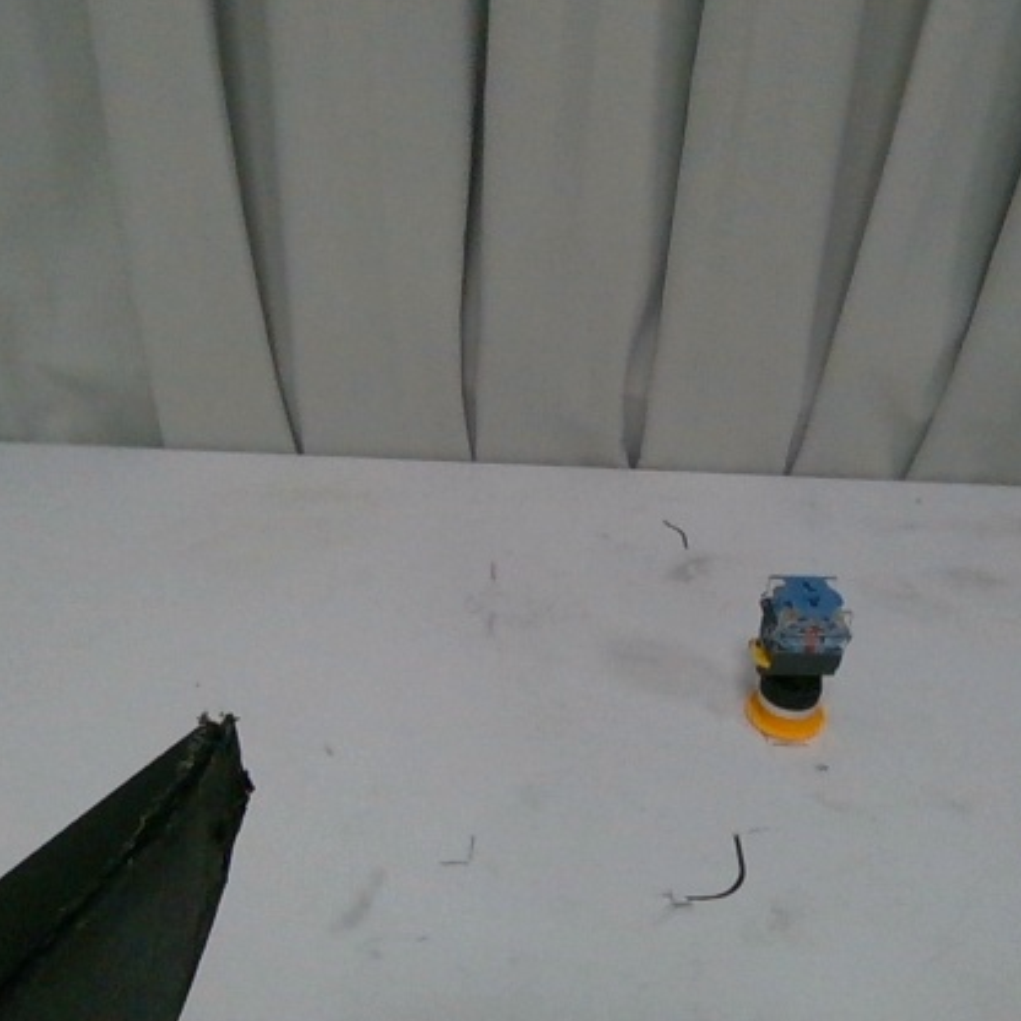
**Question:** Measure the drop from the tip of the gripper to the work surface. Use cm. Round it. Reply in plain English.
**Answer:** The drop is 26 cm.

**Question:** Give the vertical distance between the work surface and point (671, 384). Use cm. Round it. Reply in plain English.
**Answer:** Its height is 8 cm.

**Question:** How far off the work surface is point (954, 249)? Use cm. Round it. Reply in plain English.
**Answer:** It's 18 cm up.

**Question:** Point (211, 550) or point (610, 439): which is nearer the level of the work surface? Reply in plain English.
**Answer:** It's point (211, 550).

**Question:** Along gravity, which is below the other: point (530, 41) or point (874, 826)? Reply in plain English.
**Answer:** It's point (874, 826).

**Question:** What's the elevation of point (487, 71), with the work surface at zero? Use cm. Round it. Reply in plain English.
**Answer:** It's 26 cm up.

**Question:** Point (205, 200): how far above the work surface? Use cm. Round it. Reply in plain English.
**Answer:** It's 19 cm up.

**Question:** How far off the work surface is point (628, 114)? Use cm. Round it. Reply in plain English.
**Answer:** Its height is 25 cm.

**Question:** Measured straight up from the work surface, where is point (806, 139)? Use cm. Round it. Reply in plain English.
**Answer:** It's 24 cm up.

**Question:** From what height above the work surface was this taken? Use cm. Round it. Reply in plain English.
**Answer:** The camera is at 33 cm.

